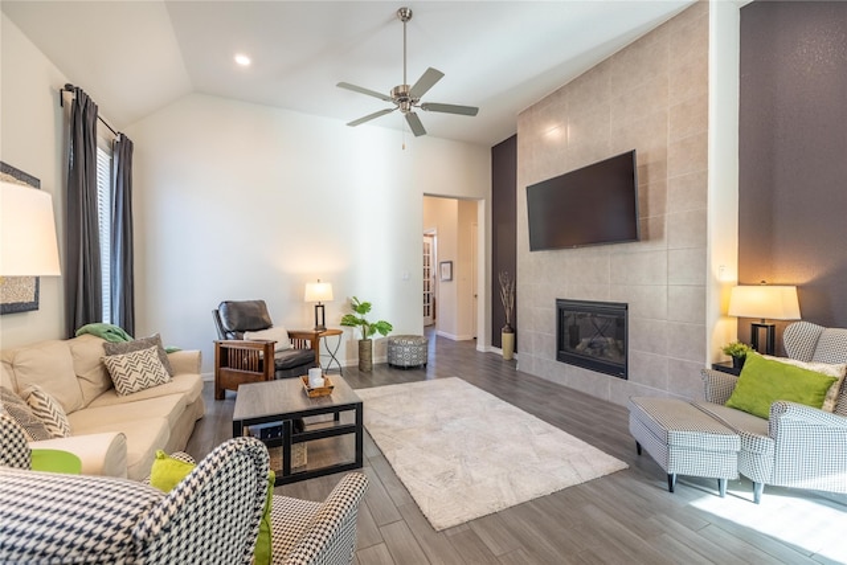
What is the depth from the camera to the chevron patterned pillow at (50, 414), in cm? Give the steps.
Opposite edges: (31, 385), (66, 437)
True size parallel to the image plane ~ 30.2 cm
Apparent size = sqrt((66 - 31)**2 + (437 - 385)**2) = 63 px
Focal length ~ 370 px
Depth = focal length * true size / apparent size = 370 * 30.2 / 63 = 177.4 cm
